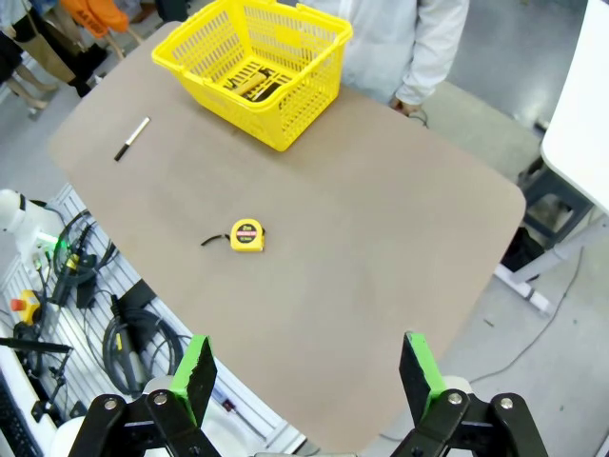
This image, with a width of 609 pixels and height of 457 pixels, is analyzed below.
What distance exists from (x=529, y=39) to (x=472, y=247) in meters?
2.450

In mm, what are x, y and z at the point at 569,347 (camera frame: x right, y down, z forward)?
(1249, 523, 1224)

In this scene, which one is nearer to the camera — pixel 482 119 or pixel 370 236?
pixel 370 236

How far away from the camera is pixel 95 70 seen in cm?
234.3

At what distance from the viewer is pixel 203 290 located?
610mm

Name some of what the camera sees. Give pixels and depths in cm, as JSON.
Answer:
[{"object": "yellow-and-black knife", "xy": [250, 85], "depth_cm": 75.4}]

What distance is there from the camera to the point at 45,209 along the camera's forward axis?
84.8 cm

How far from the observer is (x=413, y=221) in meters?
0.596

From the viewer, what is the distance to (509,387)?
122.9 centimetres

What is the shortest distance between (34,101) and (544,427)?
4.170m

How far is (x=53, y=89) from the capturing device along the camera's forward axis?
2.343 metres

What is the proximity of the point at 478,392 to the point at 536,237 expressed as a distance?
31.12 inches

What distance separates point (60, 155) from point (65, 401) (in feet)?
2.305

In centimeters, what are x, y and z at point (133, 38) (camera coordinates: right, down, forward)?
(-149.5, -172.7, 241.8)

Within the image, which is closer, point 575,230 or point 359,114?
point 359,114

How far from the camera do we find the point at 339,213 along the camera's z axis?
622mm

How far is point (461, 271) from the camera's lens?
21.74 inches
